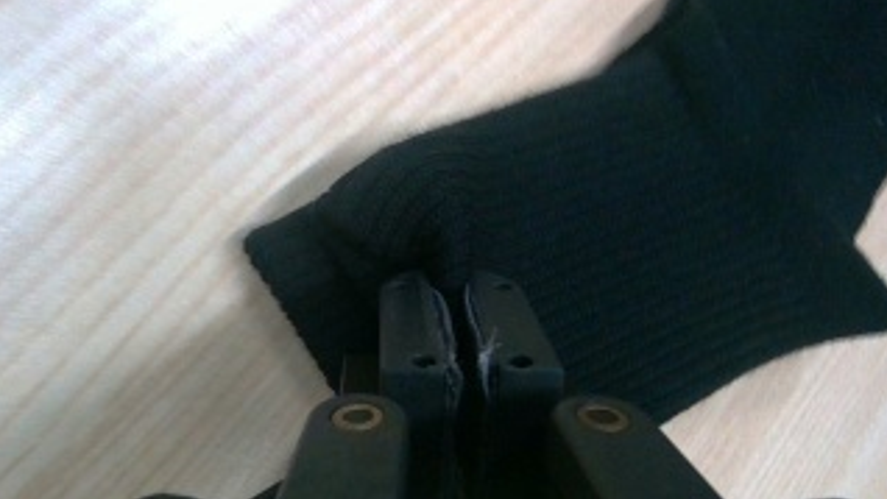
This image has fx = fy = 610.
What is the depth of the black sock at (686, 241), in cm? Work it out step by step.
Real span ≈ 7.5 cm
Edge pixels: (593, 80), (757, 364)
Apparent span = sqrt((757 - 593)^2 + (364 - 80)^2) = 328 px
Depth = focal length * real span / apparent span = 610 * 7.5 / 328 = 13.9 cm
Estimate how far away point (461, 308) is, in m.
0.095
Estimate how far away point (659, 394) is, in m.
0.124
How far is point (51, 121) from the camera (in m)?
0.101
